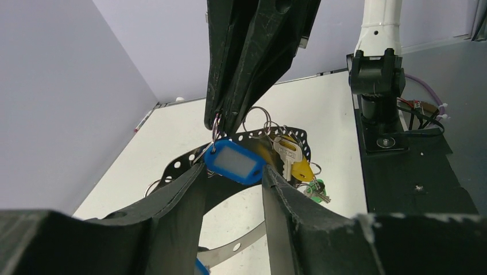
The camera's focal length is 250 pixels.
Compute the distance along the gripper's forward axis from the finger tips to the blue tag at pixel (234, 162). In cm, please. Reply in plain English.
0.5 cm ahead.
